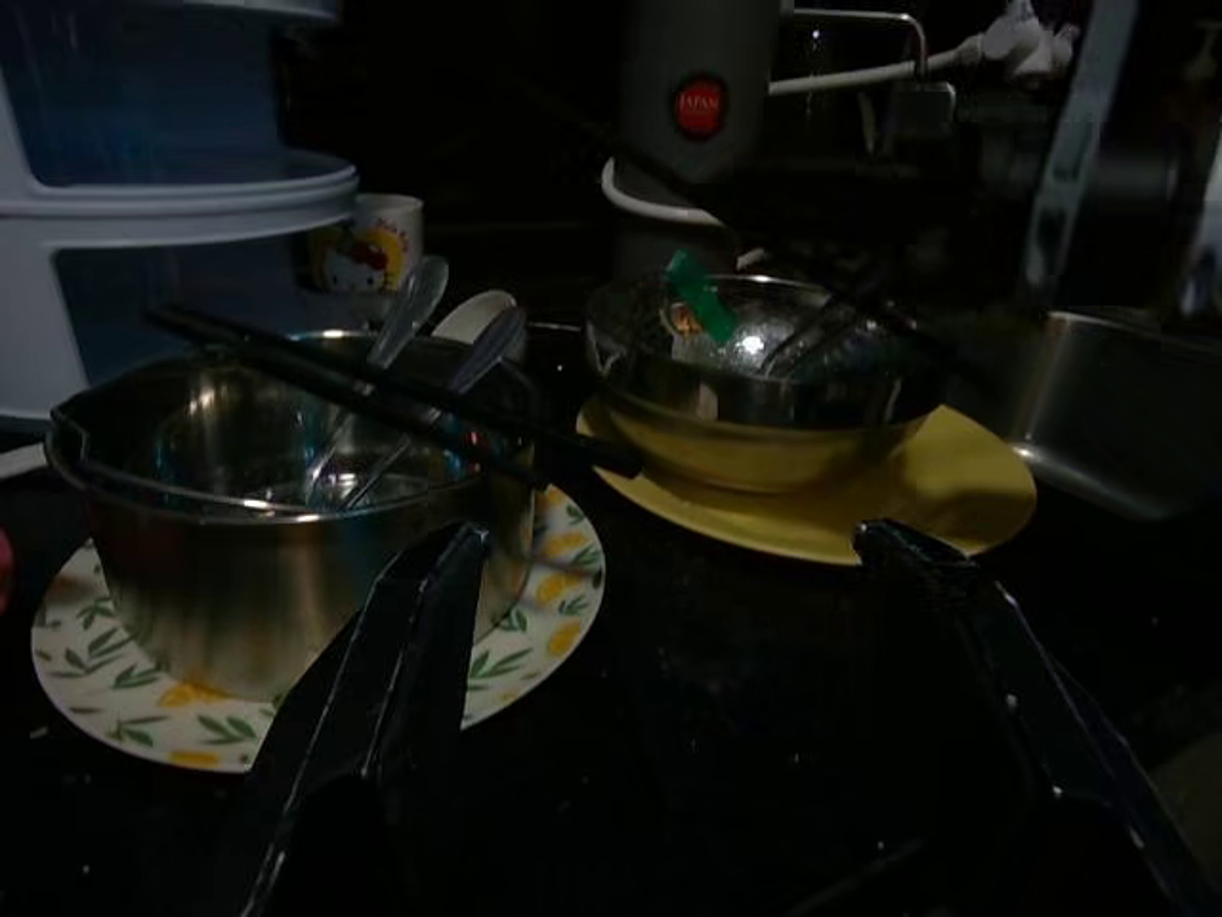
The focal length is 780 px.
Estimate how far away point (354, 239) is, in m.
0.535
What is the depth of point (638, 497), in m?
0.334
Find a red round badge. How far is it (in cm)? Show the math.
Pixel: (697, 104)
Edge pixels: (675, 98), (724, 115)
Apparent size = √((724 − 675)² + (115 − 98)²) = 52 px
True size ≈ 3.8 cm
Distance = focal length × true size / apparent size = 780 × 3.8 / 52 = 57.0 cm
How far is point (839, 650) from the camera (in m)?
0.273
